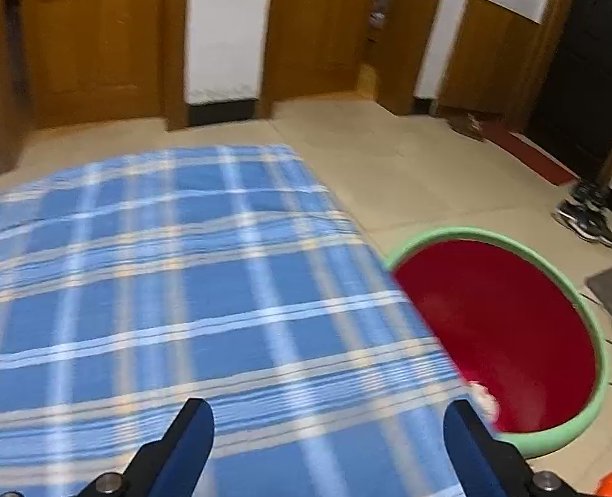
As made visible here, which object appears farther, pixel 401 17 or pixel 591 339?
pixel 401 17

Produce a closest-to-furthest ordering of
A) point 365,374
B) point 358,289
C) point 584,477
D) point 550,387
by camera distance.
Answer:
point 365,374
point 358,289
point 550,387
point 584,477

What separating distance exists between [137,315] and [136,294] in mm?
20

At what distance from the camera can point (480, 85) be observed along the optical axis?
7.449 ft

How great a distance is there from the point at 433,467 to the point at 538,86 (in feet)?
9.762

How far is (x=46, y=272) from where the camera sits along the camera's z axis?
0.267 meters

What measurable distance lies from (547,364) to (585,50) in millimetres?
2679

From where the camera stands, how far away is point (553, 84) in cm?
220.0

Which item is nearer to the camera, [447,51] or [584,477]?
[584,477]

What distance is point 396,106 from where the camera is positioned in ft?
7.366

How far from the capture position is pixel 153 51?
1.614m

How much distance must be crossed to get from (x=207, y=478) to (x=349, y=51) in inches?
99.91

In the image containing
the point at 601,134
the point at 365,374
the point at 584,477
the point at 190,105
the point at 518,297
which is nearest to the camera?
the point at 365,374

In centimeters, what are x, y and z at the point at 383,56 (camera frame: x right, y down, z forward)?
(47.9, -127.8, 228.2)

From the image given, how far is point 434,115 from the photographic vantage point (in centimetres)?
235.5

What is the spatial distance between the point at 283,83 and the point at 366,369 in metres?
2.136

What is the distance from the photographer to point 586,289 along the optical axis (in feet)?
3.953

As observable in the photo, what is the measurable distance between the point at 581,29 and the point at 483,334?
2721 millimetres

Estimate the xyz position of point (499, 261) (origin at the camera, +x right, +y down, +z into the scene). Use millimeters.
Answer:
(214, 9, 393)

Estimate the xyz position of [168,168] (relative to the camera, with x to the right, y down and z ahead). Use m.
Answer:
(-0.146, -0.088, 0.388)

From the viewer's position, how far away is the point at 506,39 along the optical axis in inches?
80.26

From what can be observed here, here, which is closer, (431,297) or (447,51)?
(431,297)

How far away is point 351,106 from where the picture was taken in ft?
7.350
